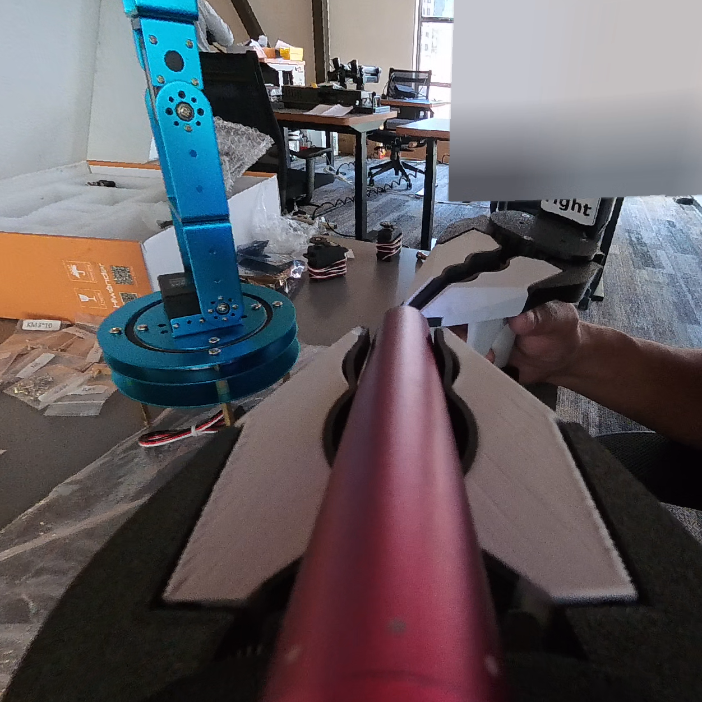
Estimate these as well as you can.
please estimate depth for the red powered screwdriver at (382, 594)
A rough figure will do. 49 mm
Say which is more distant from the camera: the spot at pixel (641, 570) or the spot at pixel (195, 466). the spot at pixel (195, 466)
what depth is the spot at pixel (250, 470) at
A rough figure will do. 85 mm
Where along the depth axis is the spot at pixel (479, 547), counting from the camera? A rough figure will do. 59 mm
